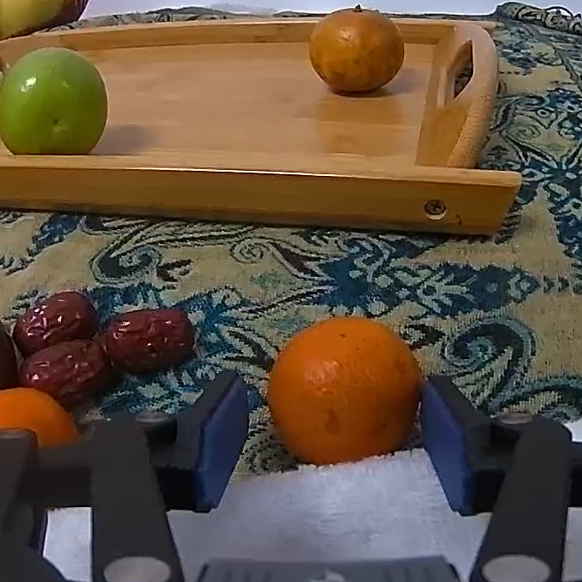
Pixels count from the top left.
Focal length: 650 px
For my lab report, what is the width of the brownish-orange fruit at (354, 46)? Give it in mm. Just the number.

54

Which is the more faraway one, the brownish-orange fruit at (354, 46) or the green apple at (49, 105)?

brownish-orange fruit

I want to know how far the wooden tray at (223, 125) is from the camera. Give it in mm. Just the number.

342

